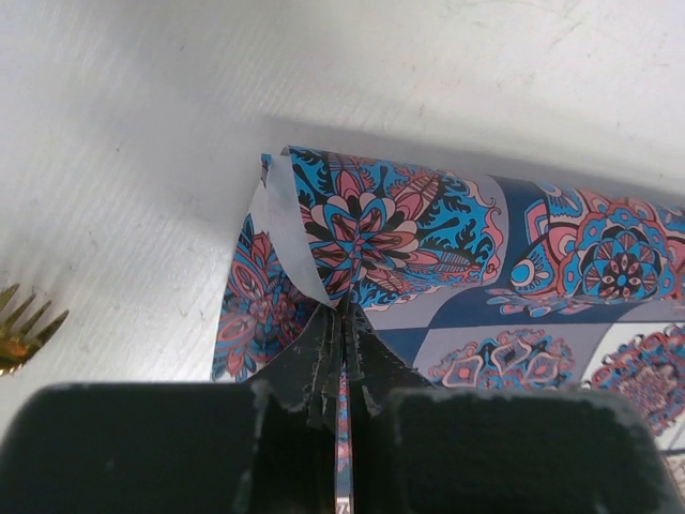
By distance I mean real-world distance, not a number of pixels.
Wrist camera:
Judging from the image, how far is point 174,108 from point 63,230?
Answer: 0.059 meters
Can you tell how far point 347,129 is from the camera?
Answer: Estimated at 0.154 meters.
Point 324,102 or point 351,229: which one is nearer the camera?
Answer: Point 351,229 is closer.
